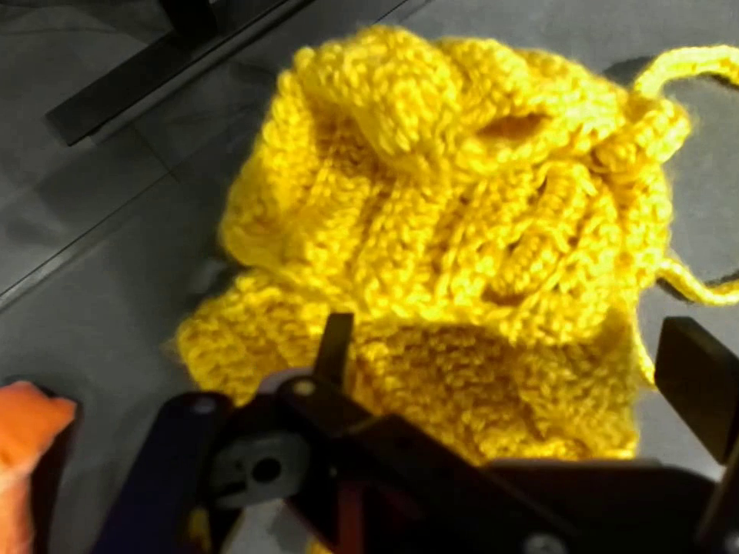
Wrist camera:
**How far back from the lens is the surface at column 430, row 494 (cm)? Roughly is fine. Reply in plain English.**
Approximately 8 cm.

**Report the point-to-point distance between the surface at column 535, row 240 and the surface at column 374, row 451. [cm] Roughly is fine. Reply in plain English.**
It's about 10 cm.

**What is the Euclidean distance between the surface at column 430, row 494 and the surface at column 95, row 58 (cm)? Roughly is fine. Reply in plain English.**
It comes to 119 cm.

